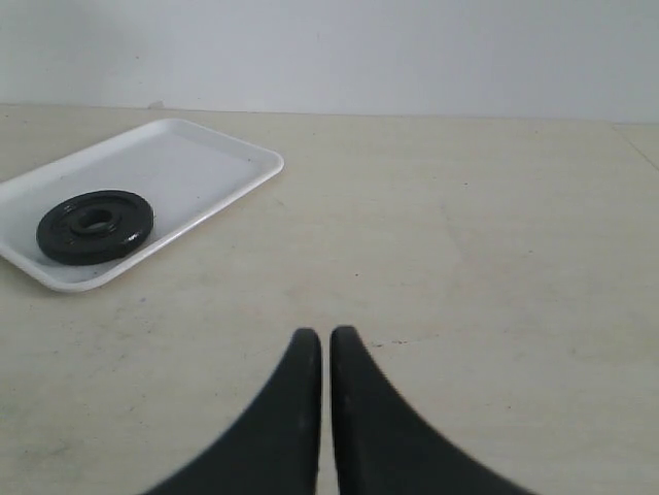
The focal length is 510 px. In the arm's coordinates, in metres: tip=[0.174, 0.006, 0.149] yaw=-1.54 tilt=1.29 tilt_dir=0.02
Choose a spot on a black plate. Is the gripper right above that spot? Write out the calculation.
Black plate: at (94, 226)
Where the gripper would land: below the image
Error right in the image: about -0.194 m
Error up in the image: about 0.283 m
Image right, in the arm's axes = (cos(yaw), sin(yaw)) = (cos(-1.54), sin(-1.54)) = (0.031, -1.000)
Image up, in the arm's axes = (-sin(yaw), cos(yaw)) = (1.000, 0.031)
Move = error right * image right + error up * image up = -0.194 * (0.031, -1.000) + 0.283 * (1.000, 0.031) = (0.277, 0.203) m
Goal = tip + move = (0.174, 0.006) + (0.277, 0.203) = (0.451, 0.209) m
Length of the move = sqrt(0.277^2 + 0.203^2) = 0.343 m
Lined up (within 0.02 m)? 0.343 >= 0.02, so no
